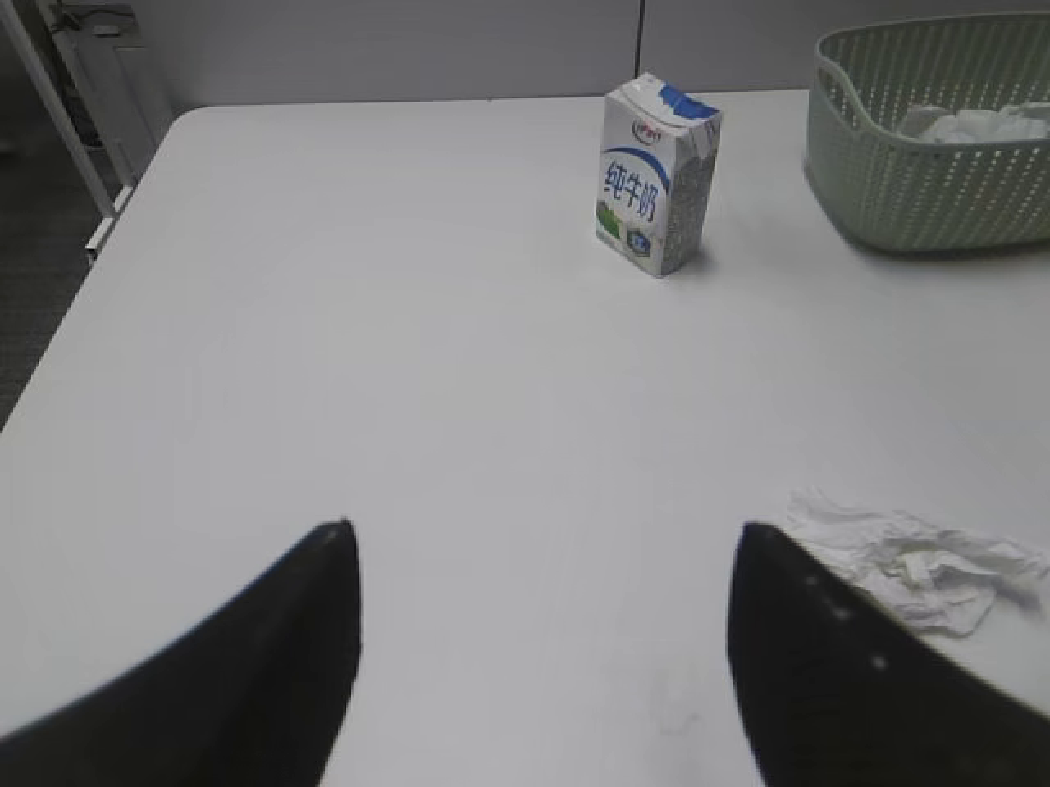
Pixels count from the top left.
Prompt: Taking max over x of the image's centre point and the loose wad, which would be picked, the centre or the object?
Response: the object

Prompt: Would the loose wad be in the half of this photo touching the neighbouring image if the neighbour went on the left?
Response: no

